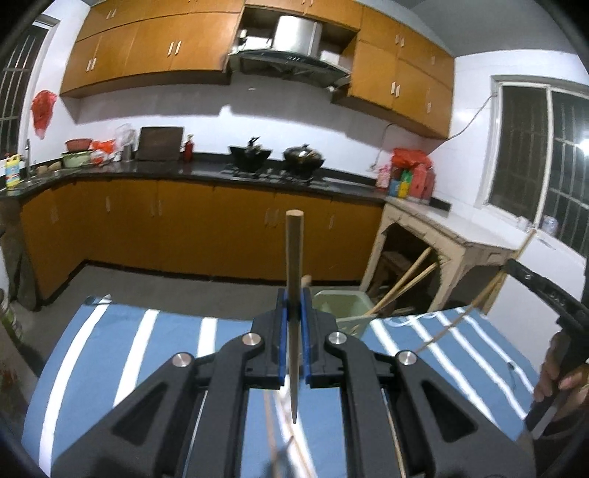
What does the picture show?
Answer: A black gripper holds a wooden stick upright over a striped surface, with a pale green container and more sticks nearby and a kitchen behind.
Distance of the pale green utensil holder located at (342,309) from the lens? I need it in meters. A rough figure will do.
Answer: about 0.4 meters
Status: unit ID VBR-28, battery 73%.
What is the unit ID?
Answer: The unit ID is VBR-28.
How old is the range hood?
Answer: I can't tell the range hood's age from a photo.
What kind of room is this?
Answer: A kitchen
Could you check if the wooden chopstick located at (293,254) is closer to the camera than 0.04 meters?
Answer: nope
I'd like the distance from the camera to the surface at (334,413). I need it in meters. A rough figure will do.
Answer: about 0.3 meters
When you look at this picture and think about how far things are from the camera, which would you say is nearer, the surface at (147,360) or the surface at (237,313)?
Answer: the surface at (147,360)
